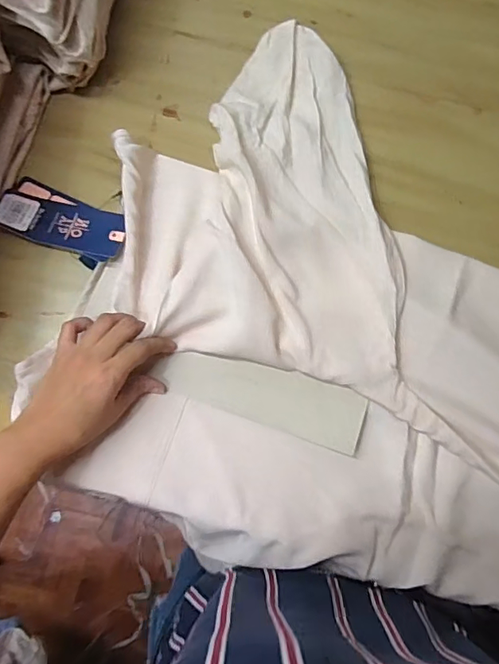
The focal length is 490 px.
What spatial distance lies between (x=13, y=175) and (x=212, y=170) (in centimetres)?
18.4

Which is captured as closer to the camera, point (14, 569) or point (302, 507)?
point (302, 507)

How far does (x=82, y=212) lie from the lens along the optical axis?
0.440 m

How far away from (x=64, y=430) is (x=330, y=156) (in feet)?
1.062

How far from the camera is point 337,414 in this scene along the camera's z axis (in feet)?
1.347

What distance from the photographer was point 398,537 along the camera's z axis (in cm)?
40.0

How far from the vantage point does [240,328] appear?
398 millimetres

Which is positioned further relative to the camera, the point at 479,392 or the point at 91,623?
the point at 91,623

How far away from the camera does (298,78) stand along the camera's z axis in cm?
45.3

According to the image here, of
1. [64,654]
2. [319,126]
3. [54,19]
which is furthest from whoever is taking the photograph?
[64,654]

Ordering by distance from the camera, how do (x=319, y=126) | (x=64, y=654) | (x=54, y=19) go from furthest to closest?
(x=64, y=654) → (x=319, y=126) → (x=54, y=19)

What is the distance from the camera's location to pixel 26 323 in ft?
1.420

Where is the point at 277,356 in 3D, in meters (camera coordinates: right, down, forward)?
(0.023, 0.020, 0.403)

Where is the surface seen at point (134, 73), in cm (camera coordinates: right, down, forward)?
(-11.5, -25.9, 47.3)

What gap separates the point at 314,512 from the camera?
40.4 cm

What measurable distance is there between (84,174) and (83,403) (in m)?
0.226

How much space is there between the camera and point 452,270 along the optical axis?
42.7cm

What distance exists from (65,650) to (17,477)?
108.7cm

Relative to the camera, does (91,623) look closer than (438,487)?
No

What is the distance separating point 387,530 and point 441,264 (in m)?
0.228

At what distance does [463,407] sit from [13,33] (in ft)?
1.635

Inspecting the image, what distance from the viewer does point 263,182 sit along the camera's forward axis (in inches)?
16.83

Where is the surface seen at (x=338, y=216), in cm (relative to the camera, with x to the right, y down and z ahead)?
(8.0, -10.4, 43.0)
